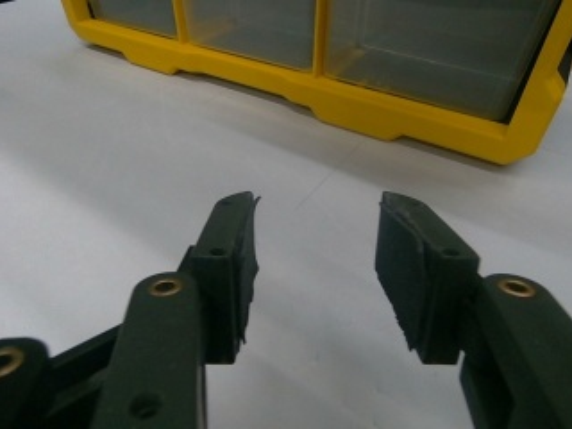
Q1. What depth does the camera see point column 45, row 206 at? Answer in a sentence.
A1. Point column 45, row 206 is at a depth of 0.198 m.

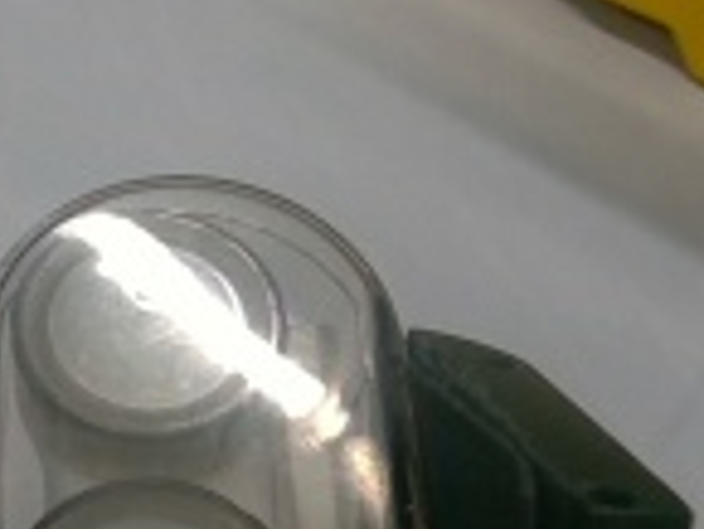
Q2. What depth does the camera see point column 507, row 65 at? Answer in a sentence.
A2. Point column 507, row 65 is at a depth of 0.230 m.

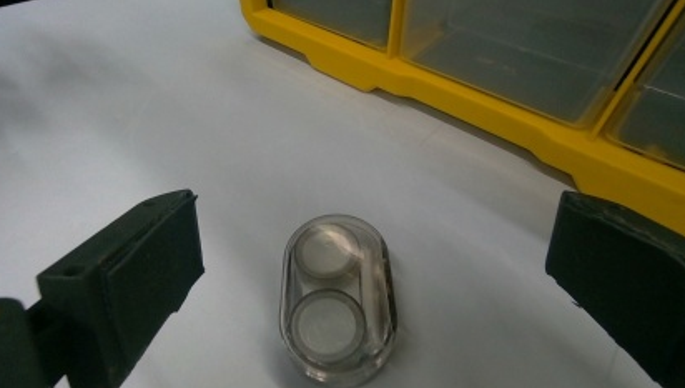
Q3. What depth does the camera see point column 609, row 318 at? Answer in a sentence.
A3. Point column 609, row 318 is at a depth of 0.076 m.

